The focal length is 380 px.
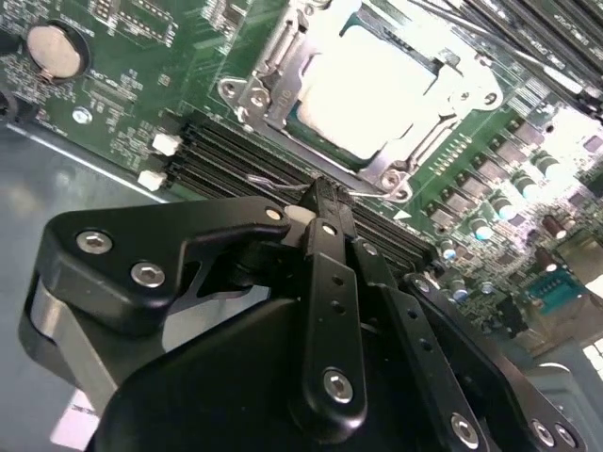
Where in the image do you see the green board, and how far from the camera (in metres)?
(122, 104), 0.164 metres

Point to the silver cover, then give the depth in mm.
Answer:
(272, 84), 151 mm

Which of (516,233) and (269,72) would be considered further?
(516,233)

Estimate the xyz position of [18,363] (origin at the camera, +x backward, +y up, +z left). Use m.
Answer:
(-0.256, -0.097, 0.195)

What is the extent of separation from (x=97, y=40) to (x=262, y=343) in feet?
0.47

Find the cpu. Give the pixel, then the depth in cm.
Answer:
[377,86], 14.6 cm

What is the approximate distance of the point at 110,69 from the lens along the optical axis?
15.5 centimetres

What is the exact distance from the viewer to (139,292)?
66 millimetres

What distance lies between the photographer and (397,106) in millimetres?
151

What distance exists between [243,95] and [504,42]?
104 millimetres

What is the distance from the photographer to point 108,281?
65 mm

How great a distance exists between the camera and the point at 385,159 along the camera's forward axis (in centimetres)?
16.5

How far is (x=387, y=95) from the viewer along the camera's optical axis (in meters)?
0.15

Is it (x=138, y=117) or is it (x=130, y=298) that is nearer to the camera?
(x=130, y=298)

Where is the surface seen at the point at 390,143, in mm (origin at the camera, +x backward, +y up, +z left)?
(-160, 35, -39)

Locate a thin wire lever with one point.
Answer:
(282, 186)

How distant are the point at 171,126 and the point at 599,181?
0.19 metres

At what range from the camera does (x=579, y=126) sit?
159 millimetres

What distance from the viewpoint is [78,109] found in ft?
0.54

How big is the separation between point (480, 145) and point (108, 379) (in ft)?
0.54

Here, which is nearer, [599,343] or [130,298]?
[130,298]
